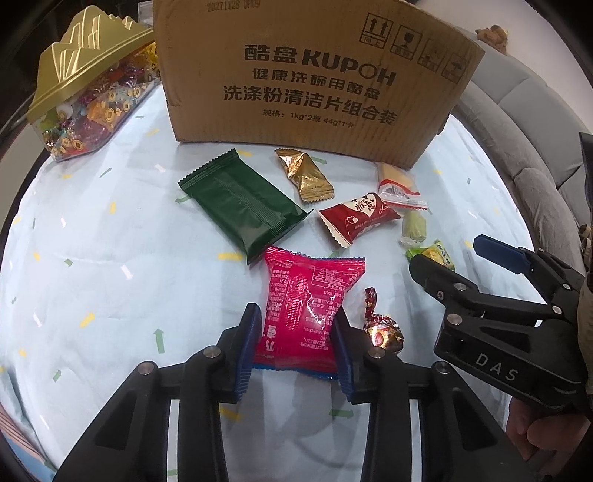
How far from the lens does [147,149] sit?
0.173 meters

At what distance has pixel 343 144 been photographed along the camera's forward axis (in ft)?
0.593

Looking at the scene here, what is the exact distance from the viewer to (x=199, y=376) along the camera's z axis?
6.4 cm

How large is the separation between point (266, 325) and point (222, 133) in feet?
0.528

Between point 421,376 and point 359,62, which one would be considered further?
point 359,62

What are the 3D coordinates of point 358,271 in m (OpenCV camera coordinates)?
(0.035, 0.010, 0.120)

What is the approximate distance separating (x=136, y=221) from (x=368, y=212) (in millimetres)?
169

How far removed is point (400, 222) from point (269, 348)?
13.8cm

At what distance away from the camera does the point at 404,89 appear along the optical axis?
0.120 meters

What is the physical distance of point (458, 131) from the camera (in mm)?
276

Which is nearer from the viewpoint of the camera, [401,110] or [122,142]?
[401,110]

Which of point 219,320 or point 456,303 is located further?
point 219,320

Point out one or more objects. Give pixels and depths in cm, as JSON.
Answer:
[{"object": "foil-wrapped candy", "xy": [381, 330], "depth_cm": 11.6}, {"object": "pink snack packet", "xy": [304, 315], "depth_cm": 10.5}, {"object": "cardboard box", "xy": [315, 81], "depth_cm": 12.5}]

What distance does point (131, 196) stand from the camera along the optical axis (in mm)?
149

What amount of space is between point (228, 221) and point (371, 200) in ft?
0.322

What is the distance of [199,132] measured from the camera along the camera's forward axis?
0.167 metres

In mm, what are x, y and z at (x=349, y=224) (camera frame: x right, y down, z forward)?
(36, -17, 142)

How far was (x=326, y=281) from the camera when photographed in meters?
0.113
